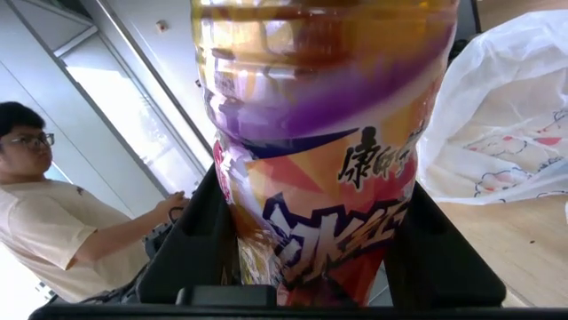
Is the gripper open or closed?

Open, around the bottle

whether point x=195, y=297 is farther from the viewer than point x=62, y=92

No.

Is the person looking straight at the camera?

No

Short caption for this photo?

Bottled drink up close to a gripper

